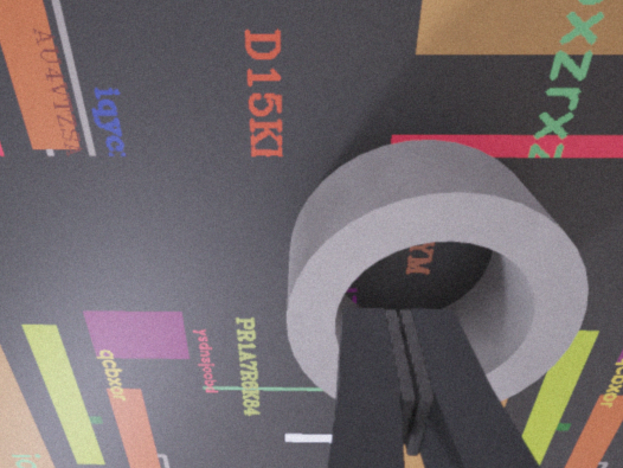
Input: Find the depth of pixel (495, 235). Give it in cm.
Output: 17.0 cm
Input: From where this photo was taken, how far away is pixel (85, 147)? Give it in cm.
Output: 20.1 cm
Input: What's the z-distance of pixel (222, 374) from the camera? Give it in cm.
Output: 27.3 cm
